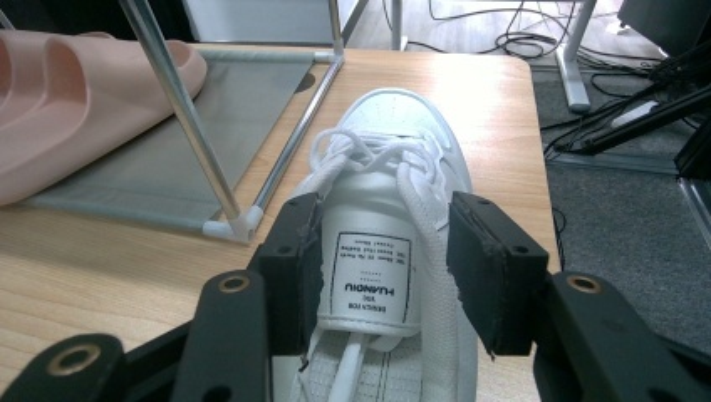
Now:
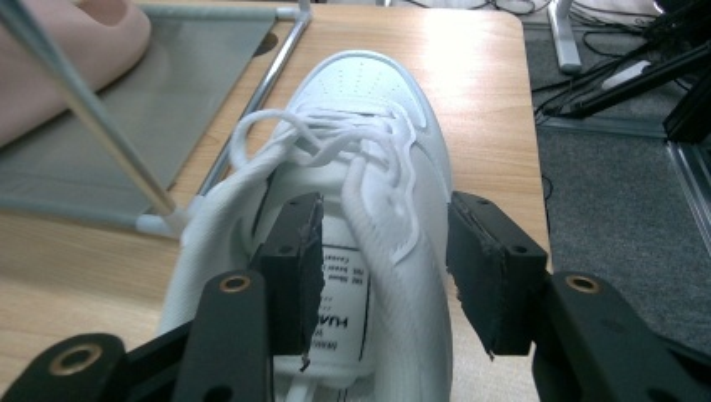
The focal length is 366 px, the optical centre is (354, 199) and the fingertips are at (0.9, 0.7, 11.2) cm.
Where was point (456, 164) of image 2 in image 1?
[475, 183]
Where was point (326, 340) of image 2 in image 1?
[376, 305]
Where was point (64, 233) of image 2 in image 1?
[140, 236]
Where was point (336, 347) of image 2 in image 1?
[385, 311]
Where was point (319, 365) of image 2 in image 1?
[372, 324]
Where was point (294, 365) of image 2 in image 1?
[353, 324]
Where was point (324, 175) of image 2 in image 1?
[373, 181]
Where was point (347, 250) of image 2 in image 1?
[391, 238]
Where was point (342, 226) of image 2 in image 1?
[388, 220]
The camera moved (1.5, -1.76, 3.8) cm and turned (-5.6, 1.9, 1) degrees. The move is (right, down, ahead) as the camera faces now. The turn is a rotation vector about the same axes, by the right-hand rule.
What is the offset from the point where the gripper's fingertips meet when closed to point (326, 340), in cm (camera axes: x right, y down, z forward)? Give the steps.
In image 1: (376, 305)
Lens distortion: small
Without the rotation = (376, 305) rotated by (5.6, -1.9, -1) degrees = (365, 267)
Shift in y = 267 - 340 = -73 px
Pixels from centre = 267 - 199 = 68 px
Depth = (focal length * move down - pixels from centre * move ahead) / shift = (366 * (-1.76) - 68 * 3.8) / (-73) = (-644.16 - 258.4) / (-73) = -902.56 / (-73) = 12.4 cm
Right of the camera = (x - centre x) * depth / focal length = (326 - 354) * 12.4 / 366 = -0.9 cm
Down from the camera = (y - centre y) * depth / focal length = (340 - 199) * 12.4 / 366 = 4.8 cm
From the fingertips = (right, down, depth) - fingertips = (-0.9, 4.8, 12.4) - (0.9, 0.7, 11.2) = (-1.8, 4.1, 1.2) cm
Between the fingers? no
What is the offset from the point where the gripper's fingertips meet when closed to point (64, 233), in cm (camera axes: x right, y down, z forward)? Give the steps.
In image 1: (140, 236)
Lens distortion: small
Without the rotation = (140, 236) rotated by (5.6, -1.9, -1) degrees = (125, 204)
Shift in x = 125 - 64 = 61 px
Pixels from centre = 125 - 354 = -229 px
Depth = (focal length * move right - pixels from centre * move ahead) / shift = (366 * 1.5 - (-229) * 3.8) / 61 = (549 - (-870.2)) / 61 = 1419.2 / 61 = 23.3 cm
Right of the camera ≈ -18.7 cm
Down from the camera ≈ 2.2 cm
From the fingertips = (right, down, depth) - fingertips = (-18.7, 2.2, 23.3) - (0.9, 0.7, 11.2) = (-19.6, 1.5, 12.1) cm
Between the fingers? no
